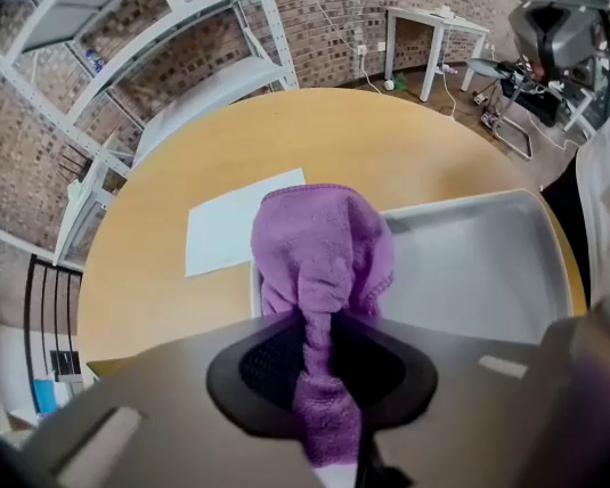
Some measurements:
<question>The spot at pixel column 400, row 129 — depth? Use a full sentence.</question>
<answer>Measured from the camera, the spot at pixel column 400, row 129 is 0.166 m away.</answer>
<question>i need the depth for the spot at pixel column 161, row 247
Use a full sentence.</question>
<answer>The estimated depth of the spot at pixel column 161, row 247 from the camera is 0.201 m.</answer>
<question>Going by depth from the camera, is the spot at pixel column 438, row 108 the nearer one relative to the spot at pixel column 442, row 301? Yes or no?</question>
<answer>No</answer>
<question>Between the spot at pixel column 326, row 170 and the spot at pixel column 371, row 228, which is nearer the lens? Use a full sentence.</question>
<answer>Of the spot at pixel column 371, row 228 and the spot at pixel column 326, row 170, the one in front from the camera's view is the spot at pixel column 371, row 228.</answer>
